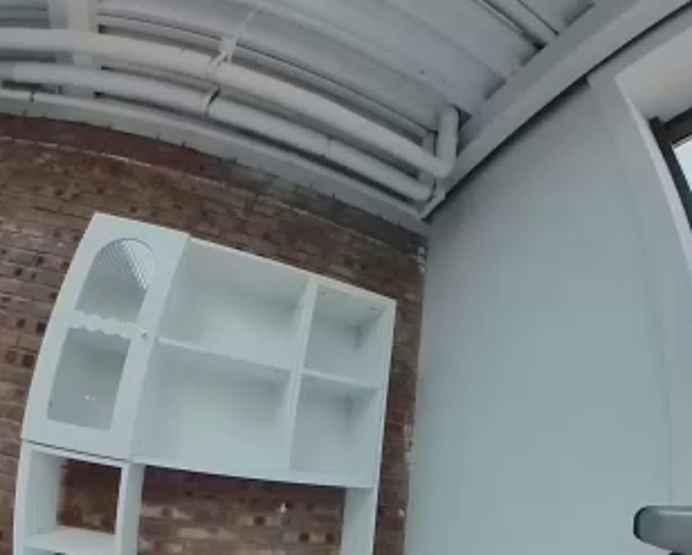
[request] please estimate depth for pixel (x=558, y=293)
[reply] About 906 millimeters.
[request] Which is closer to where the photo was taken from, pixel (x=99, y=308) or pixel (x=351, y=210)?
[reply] Pixel (x=99, y=308), it seems.
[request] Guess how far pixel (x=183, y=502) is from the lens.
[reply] Around 930 millimeters.
